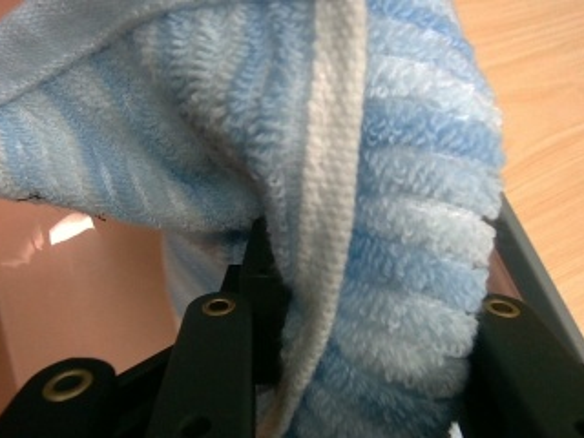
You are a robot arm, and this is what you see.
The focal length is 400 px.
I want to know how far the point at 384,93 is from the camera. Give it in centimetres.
6.6 cm
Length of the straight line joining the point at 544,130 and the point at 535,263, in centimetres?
9.5 cm
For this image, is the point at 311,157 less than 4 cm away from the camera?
No
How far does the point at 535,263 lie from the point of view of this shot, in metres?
0.228 m
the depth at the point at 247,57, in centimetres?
7.2 cm
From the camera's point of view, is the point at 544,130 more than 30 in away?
No
